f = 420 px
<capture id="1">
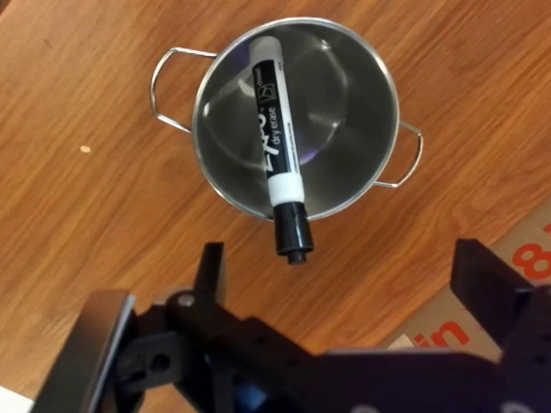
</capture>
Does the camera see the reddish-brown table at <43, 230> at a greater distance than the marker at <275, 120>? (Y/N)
Y

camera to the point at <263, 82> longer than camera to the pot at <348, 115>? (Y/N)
N

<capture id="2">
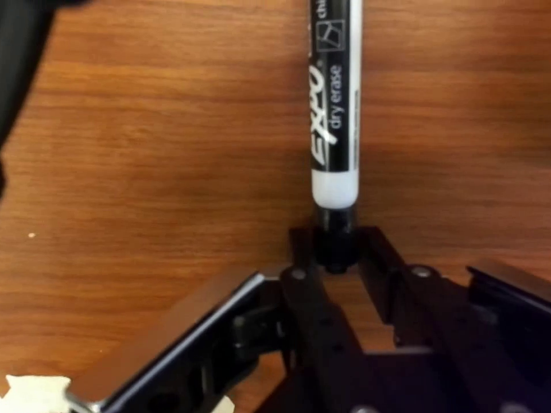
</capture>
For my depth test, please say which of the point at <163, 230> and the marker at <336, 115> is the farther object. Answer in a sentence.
Between the point at <163, 230> and the marker at <336, 115>, the one lying at greater depth is the point at <163, 230>.

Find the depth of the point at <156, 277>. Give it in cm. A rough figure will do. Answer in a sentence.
The point at <156, 277> sits 19 centimeters from the camera.

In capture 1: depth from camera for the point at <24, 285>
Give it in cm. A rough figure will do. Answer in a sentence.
The estimated depth of the point at <24, 285> from the camera is 28 centimeters.

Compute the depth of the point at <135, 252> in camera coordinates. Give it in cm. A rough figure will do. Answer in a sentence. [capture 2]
The estimated depth of the point at <135, 252> from the camera is 18 centimeters.

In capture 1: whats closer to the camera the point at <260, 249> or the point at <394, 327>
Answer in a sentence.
Between the point at <260, 249> and the point at <394, 327>, the one more in the foreground is the point at <260, 249>.

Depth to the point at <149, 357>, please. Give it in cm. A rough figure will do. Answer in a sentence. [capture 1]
The depth of the point at <149, 357> is 11 centimeters.

